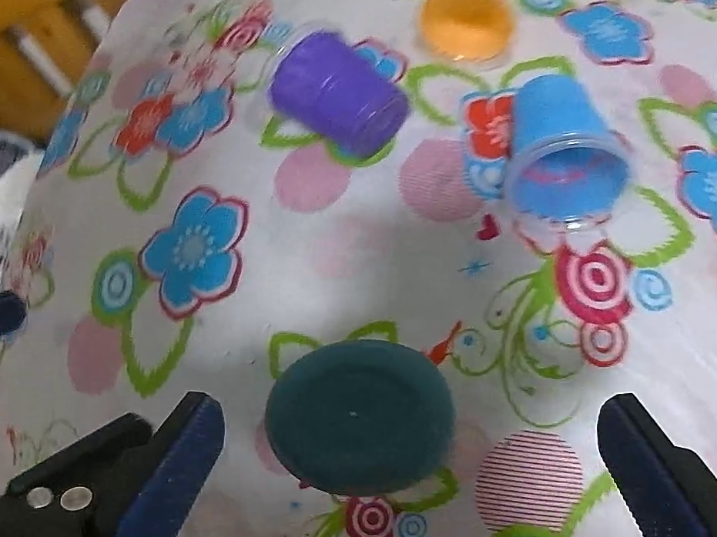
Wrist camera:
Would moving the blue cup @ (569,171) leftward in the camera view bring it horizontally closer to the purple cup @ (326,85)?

Yes.

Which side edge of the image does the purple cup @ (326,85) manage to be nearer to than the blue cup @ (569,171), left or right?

Left.

